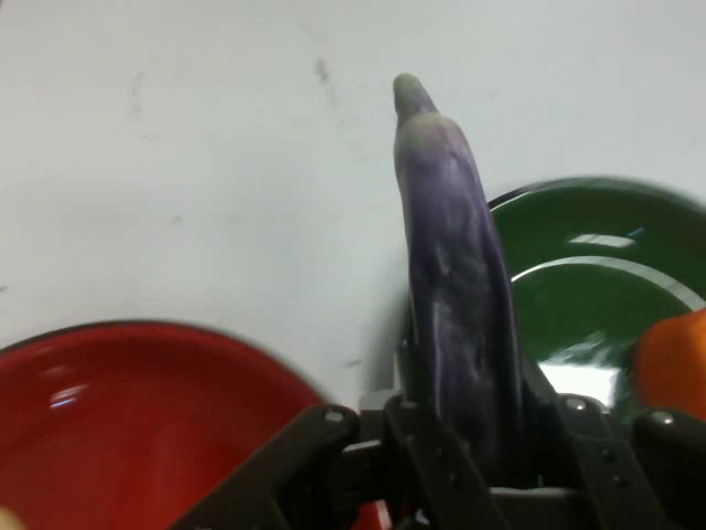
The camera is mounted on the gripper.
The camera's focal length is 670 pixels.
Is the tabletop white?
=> Yes, the tabletop is white.
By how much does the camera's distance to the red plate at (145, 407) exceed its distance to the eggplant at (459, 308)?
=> Estimated 6.1 in.
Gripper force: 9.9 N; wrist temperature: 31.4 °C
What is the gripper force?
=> It is 9.9 N.
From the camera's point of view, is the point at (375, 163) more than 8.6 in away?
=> yes
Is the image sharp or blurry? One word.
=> Blurry
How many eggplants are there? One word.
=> One
